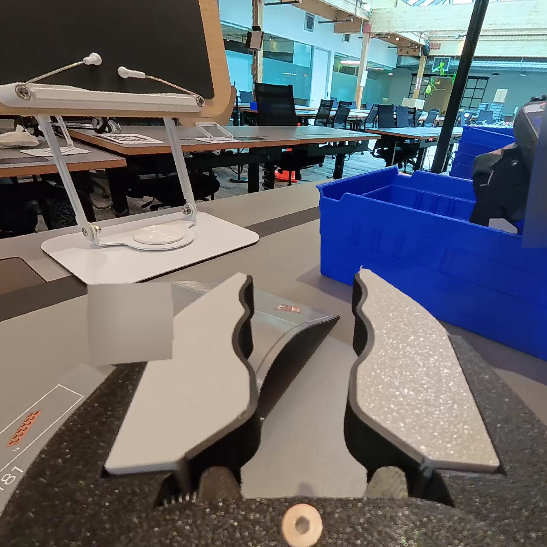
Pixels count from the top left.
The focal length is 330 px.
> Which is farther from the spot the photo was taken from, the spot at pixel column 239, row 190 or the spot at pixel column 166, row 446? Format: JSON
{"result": "spot at pixel column 239, row 190"}
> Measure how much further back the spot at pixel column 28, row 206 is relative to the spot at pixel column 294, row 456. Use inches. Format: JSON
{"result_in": 60.6}
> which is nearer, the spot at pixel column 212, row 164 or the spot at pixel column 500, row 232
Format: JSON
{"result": "spot at pixel column 500, row 232"}
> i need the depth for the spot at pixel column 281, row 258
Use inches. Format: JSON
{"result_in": 16.8}
